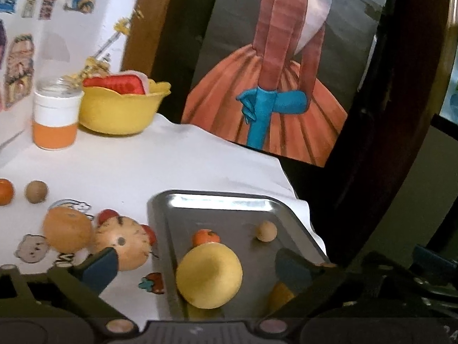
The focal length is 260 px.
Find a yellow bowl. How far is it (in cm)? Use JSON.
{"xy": [109, 111], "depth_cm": 42.1}
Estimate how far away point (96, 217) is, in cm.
28.2
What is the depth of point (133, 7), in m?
0.501
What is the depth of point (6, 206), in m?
0.245
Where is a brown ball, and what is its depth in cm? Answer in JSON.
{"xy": [68, 231], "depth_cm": 21.0}
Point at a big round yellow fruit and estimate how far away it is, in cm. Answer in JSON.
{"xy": [208, 274], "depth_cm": 20.0}
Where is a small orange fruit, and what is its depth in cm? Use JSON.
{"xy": [1, 189], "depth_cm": 23.6}
